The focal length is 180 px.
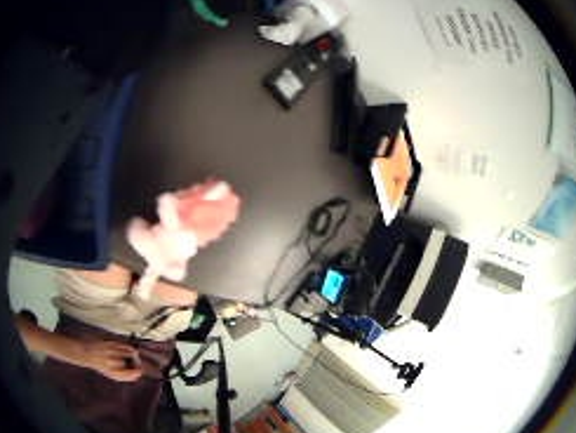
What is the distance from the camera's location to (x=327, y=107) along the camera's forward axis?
1.457ft

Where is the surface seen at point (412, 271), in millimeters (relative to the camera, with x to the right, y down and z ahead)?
(741, 333, 904)

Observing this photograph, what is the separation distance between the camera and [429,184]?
28.27 inches

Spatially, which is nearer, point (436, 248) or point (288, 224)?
point (288, 224)

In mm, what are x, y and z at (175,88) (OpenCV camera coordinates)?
(-192, -220, 222)

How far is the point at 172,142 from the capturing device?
25.3cm

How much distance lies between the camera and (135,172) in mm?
226

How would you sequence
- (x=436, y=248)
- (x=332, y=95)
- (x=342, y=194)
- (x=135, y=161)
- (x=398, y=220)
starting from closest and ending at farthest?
(x=135, y=161) → (x=332, y=95) → (x=342, y=194) → (x=436, y=248) → (x=398, y=220)

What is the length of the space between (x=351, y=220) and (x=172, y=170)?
0.59 metres

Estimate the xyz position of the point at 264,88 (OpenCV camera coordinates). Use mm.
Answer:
(-48, -275, 322)

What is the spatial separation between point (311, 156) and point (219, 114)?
0.26 metres

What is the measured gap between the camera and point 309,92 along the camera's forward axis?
0.40m

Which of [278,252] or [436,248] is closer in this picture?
[278,252]

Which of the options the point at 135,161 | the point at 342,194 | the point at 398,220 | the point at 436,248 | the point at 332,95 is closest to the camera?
the point at 135,161

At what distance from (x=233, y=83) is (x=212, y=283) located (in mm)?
435

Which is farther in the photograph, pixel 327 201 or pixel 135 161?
pixel 327 201

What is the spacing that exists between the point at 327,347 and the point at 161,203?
2733 mm

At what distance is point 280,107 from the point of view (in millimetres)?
360

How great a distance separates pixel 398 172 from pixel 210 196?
2.129 ft

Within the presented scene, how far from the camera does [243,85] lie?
29.5cm

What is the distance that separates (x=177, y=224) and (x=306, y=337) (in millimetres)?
2558

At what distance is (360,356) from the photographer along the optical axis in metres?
1.76

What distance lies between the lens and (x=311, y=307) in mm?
638
